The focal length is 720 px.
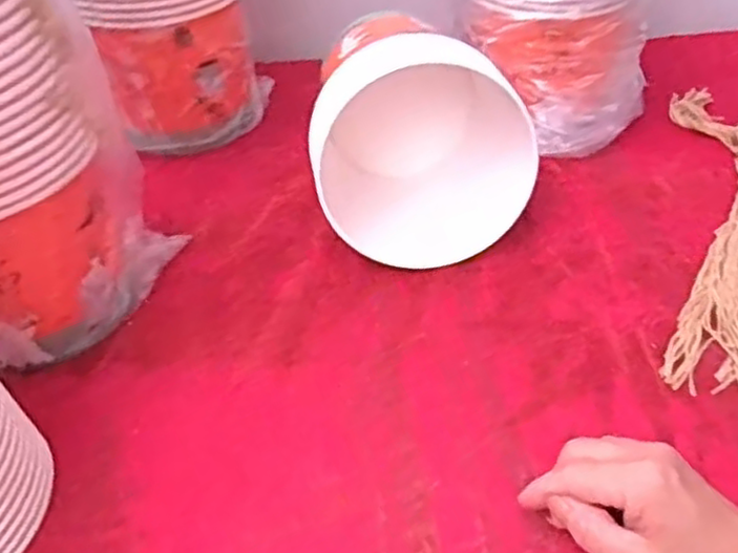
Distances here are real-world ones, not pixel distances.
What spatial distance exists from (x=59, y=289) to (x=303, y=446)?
0.20 meters

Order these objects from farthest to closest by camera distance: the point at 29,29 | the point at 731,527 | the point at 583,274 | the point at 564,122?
the point at 564,122
the point at 583,274
the point at 29,29
the point at 731,527

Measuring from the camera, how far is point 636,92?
0.71m

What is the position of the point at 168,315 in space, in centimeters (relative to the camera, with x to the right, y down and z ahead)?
(-14.8, 3.1, 56.9)

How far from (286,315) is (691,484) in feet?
1.05

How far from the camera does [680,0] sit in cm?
96.8

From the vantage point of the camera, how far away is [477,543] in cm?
40.7

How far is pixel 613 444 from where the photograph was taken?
389mm

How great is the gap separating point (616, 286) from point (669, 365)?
0.08 metres

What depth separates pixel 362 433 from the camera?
47.6cm

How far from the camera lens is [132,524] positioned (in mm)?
441

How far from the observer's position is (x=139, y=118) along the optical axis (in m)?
0.69

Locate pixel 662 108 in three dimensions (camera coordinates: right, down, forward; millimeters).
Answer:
(309, -176, 739)

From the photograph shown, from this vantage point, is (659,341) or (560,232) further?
(560,232)

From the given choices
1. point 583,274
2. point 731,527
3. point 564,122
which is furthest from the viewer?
point 564,122

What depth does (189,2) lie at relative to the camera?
65.9 cm

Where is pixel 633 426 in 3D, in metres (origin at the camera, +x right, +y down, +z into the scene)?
(0.170, 0.097, 0.442)

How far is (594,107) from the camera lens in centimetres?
66.8

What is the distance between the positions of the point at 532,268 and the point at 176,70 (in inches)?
14.21

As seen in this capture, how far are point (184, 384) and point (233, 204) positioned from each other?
20.2 centimetres

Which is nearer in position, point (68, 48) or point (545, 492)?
point (545, 492)

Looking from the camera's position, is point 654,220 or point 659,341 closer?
point 659,341

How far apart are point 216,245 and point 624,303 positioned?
332 mm
